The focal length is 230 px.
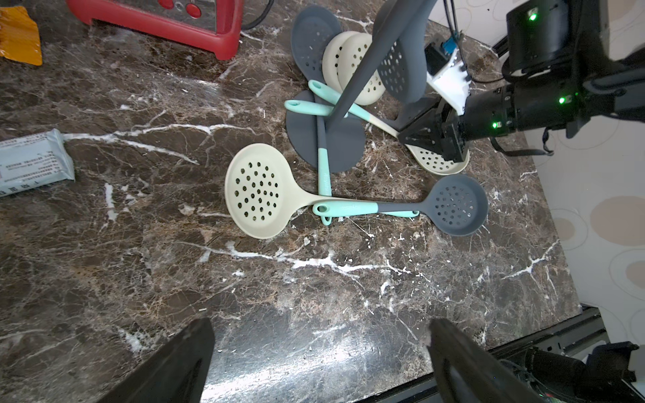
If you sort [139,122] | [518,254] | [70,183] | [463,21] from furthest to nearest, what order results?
1. [463,21]
2. [518,254]
3. [139,122]
4. [70,183]

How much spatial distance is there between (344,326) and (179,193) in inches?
10.21

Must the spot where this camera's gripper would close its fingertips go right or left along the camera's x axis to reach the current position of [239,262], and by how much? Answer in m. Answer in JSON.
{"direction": "left", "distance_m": 0.096}

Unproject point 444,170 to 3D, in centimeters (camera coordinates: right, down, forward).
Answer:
(23.6, -5.5, 42.6)

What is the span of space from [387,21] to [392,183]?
23.6cm

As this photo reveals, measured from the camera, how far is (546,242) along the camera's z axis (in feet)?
1.739

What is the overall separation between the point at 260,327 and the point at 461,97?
0.371 m

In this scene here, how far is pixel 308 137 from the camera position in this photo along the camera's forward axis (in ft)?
1.140

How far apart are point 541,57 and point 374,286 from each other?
0.309m

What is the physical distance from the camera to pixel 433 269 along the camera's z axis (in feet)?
1.252

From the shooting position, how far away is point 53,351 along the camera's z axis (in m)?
0.197

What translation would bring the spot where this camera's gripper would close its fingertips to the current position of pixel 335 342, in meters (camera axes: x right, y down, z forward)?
(0.020, 0.120, 0.195)

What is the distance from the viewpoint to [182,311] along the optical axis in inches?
9.38

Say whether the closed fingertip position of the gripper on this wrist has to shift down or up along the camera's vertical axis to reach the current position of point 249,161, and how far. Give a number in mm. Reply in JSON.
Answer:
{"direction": "up", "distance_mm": 93}

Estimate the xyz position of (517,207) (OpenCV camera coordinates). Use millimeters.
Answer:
(457, 13, 521)

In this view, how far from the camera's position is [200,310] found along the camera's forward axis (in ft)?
0.800

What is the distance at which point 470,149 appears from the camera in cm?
50.9

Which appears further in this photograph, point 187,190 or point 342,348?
point 342,348

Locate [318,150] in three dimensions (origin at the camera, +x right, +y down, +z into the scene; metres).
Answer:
(-0.003, -0.071, 0.340)

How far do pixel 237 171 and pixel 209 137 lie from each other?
8.9 cm

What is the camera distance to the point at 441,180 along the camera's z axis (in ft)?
1.351

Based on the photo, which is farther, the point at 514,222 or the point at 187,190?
the point at 514,222

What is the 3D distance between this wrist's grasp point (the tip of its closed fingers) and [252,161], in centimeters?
20.6

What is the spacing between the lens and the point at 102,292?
21.8 cm

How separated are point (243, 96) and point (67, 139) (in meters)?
0.196

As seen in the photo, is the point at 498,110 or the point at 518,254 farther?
the point at 518,254

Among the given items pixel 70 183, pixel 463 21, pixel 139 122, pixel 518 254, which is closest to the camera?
pixel 70 183
